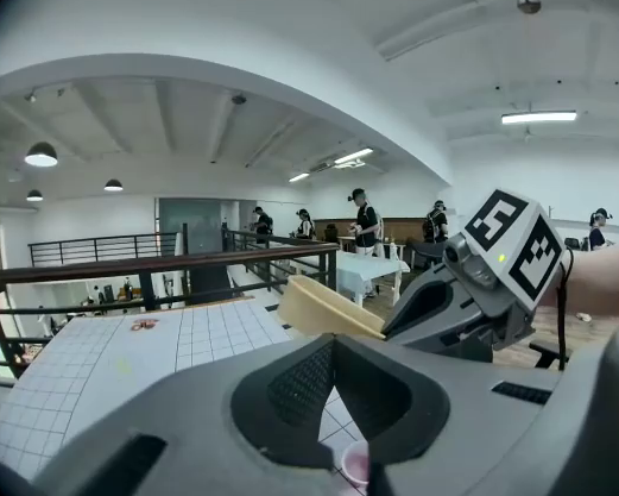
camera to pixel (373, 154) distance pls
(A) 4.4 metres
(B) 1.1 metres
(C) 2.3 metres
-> A
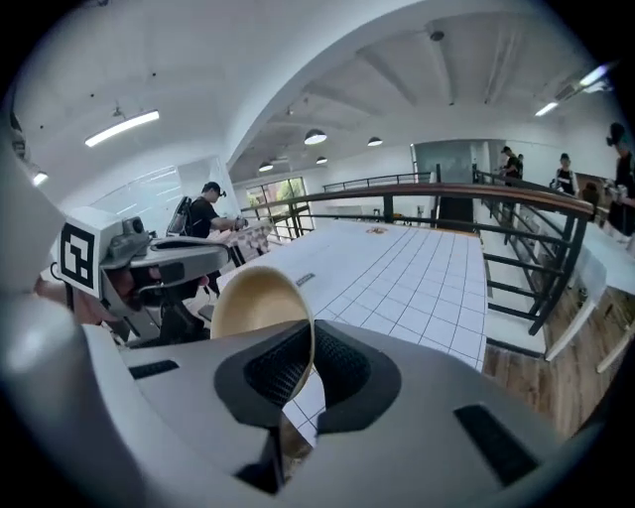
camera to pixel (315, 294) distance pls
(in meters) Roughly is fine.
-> 0.5 metres
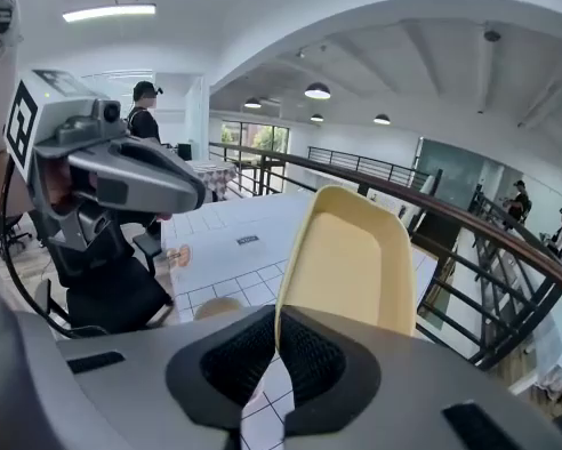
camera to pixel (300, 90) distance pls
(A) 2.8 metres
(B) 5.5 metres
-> B
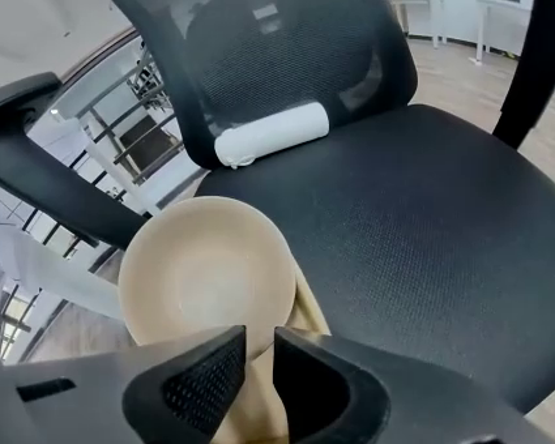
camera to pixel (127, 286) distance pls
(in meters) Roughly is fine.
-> 0.1 metres
